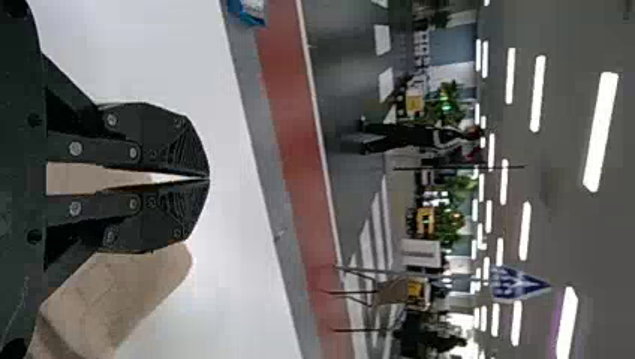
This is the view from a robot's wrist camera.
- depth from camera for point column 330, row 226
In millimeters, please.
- 3543 mm
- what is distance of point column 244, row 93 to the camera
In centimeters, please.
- 202.1 cm
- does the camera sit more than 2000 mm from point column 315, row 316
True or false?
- true
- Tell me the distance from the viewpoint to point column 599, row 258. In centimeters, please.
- 338.5 cm
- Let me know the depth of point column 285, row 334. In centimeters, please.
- 69.7 cm
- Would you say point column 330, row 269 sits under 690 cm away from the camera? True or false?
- true
